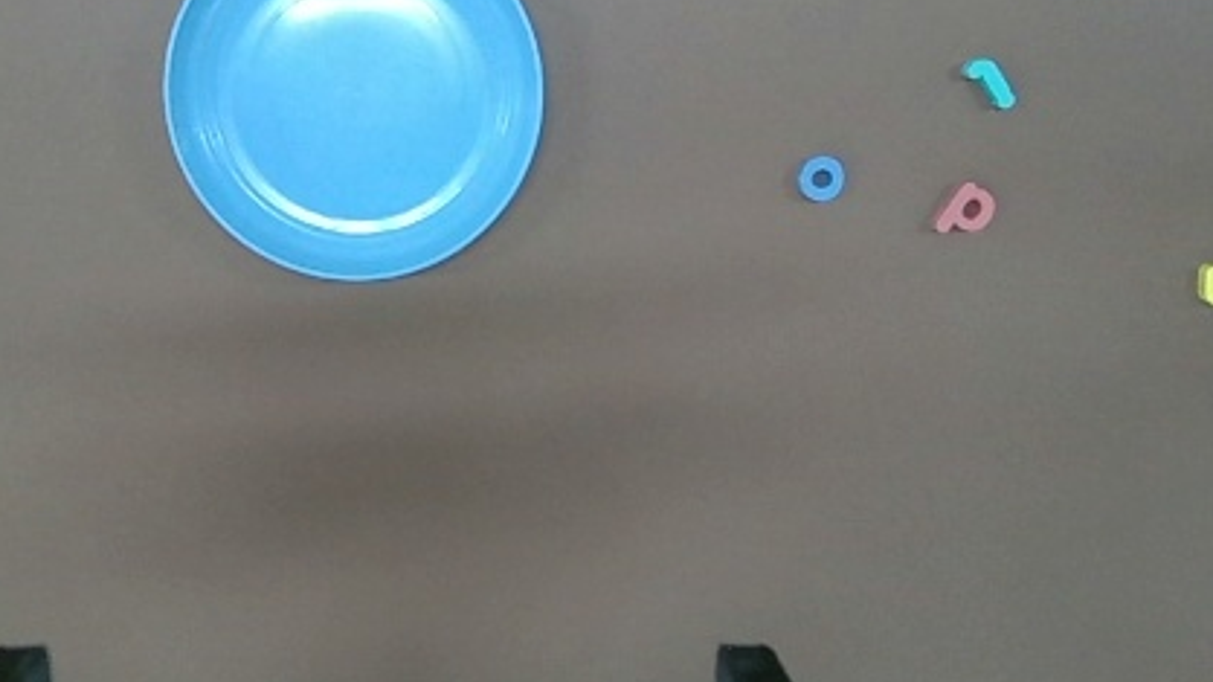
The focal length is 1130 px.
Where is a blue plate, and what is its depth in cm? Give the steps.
Position in the image: (355, 79)
Edges: (166, 91), (541, 91)
Span in the image = 541 - 166 = 375 px
True span ≈ 19.6 cm
Depth = focal length · true span / span in the image = 1130 · 19.6 / 375 = 59.1 cm
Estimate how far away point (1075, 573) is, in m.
0.67
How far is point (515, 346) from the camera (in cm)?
63.8
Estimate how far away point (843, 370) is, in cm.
64.4
